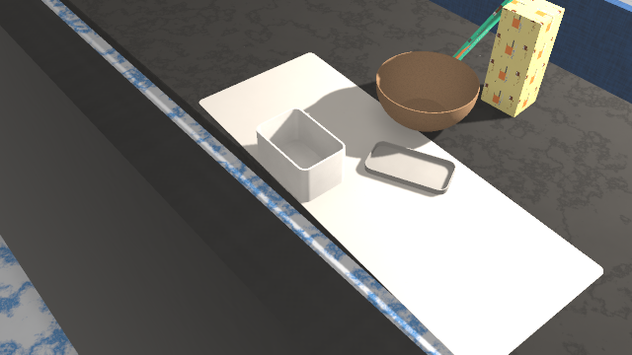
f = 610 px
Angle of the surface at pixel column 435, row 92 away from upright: 48°
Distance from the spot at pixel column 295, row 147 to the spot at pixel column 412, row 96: 9.8 inches
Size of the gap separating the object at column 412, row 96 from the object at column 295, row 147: 4.8 inches
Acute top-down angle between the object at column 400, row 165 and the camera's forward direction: 65°
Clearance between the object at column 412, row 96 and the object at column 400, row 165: 1.4 inches
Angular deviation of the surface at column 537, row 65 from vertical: 0°
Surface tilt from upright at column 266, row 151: 0°
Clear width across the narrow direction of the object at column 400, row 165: 2.7 inches
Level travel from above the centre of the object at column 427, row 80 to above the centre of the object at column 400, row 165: 5.5 inches
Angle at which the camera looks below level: 46°
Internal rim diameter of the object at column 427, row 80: 6.7 inches
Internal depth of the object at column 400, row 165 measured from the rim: 0.4 inches
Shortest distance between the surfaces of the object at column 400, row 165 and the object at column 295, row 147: 1.5 inches
